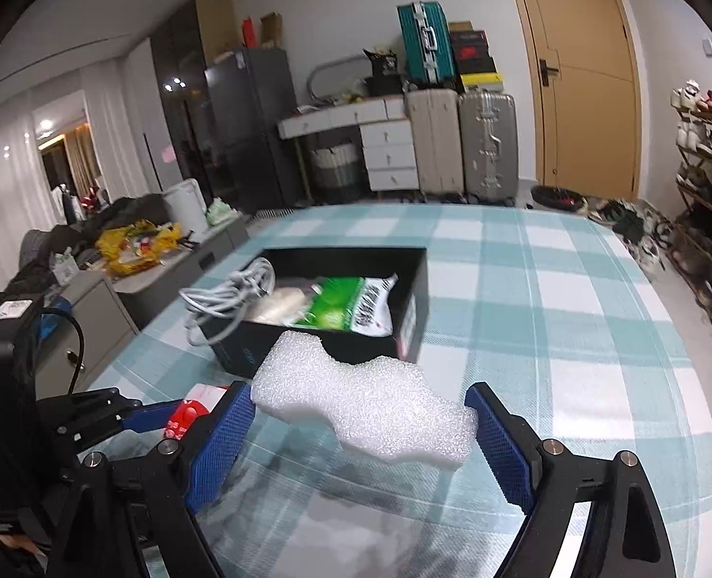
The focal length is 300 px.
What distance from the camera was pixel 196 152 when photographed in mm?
2409

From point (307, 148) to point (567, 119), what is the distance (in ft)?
6.75

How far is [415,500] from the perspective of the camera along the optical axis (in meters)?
0.14

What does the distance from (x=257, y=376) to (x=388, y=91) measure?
6.540ft

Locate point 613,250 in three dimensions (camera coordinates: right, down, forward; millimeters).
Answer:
(399, -69, 330)

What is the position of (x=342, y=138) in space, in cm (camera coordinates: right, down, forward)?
(-10.9, -123.3, 220.5)

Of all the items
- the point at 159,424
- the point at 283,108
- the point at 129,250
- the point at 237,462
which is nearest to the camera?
the point at 159,424

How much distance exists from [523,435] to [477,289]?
0.846 ft

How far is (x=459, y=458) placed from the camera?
0.287ft

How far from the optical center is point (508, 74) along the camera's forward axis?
1493 millimetres

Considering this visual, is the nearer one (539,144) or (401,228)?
(401,228)

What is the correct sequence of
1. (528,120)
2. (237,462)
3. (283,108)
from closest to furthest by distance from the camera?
(237,462)
(528,120)
(283,108)

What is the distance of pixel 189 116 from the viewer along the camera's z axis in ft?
7.09

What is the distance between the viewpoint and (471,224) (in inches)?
18.09

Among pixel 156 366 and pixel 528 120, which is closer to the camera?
pixel 156 366

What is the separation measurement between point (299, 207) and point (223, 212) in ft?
4.09

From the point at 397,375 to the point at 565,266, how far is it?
33.9 centimetres

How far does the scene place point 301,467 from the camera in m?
0.17

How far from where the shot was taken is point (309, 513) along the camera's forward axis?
14.5 centimetres

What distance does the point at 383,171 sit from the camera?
1893 millimetres

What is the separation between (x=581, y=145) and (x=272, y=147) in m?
2.35

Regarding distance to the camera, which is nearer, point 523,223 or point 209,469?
point 209,469

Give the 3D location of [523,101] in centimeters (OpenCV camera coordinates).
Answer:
(118.7, -137.8, 157.1)
